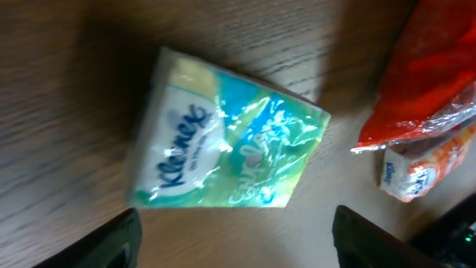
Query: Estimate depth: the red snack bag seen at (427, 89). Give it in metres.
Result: 0.12 m.
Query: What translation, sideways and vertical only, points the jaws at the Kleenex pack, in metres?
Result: Left by 0.00 m, up by 0.04 m.
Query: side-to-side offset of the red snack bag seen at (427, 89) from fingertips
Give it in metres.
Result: Right by 0.09 m.
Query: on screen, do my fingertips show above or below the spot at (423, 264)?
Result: Above.
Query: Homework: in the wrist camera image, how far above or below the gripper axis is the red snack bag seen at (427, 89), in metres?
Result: Up by 0.04 m.
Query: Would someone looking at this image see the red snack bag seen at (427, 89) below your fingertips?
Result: No.
